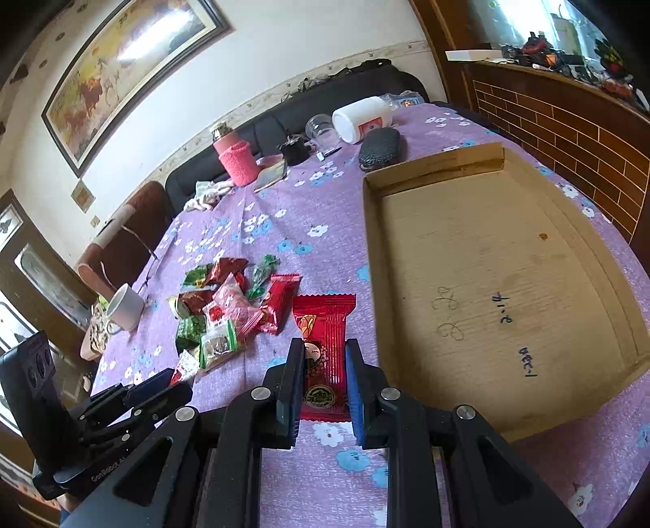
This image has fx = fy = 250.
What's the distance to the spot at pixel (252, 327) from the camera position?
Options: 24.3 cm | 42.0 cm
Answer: 24.3 cm
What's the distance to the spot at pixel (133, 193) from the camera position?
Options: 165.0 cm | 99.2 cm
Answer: 165.0 cm
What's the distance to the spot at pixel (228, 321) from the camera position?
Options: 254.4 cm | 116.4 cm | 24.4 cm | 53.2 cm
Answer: 24.4 cm
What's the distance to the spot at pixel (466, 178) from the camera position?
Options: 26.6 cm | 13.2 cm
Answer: 26.6 cm
